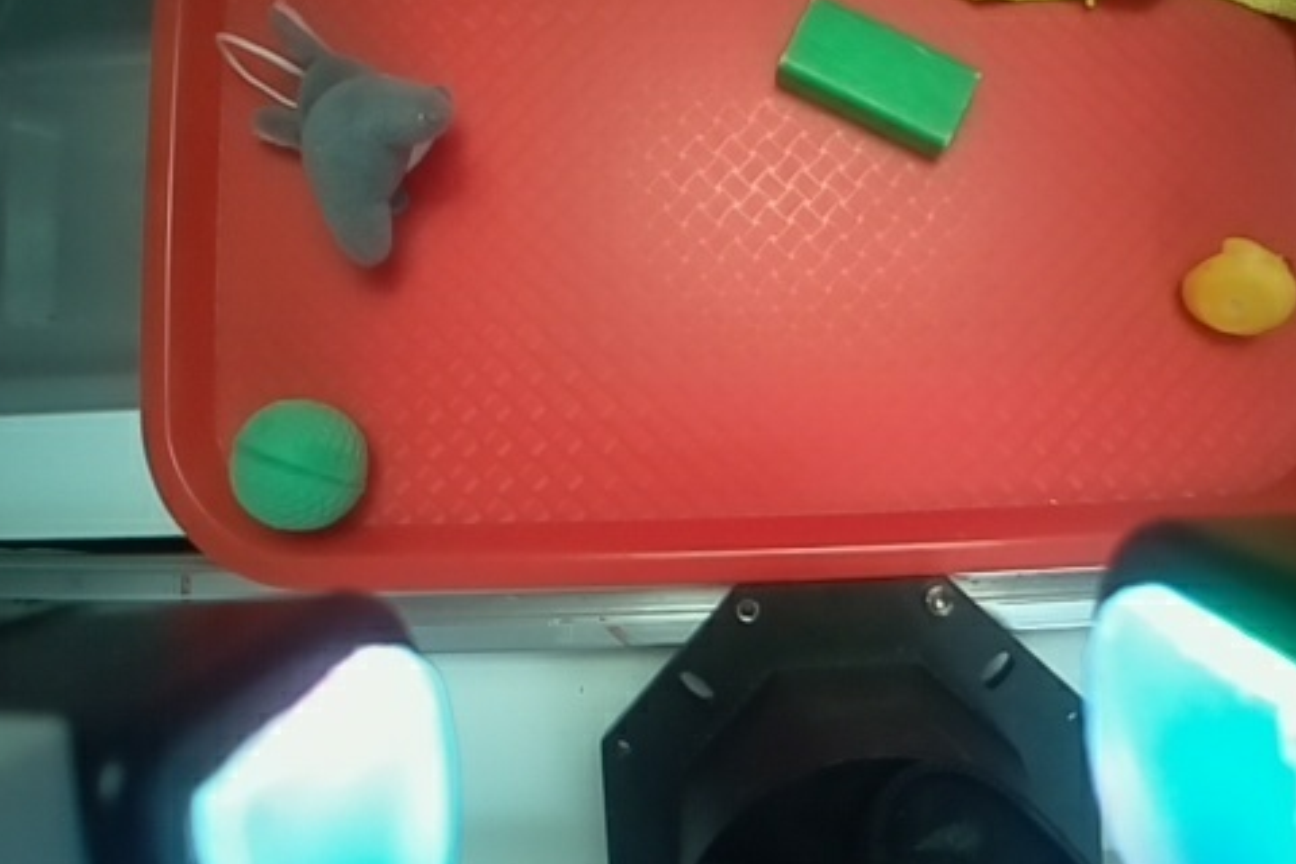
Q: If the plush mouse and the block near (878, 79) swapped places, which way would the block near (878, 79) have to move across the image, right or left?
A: left
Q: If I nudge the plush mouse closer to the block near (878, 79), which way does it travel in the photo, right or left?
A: right
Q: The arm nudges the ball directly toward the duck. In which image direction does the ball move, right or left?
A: right
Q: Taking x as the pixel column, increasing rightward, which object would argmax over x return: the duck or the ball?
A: the duck
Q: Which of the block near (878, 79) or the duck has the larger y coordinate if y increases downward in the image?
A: the duck
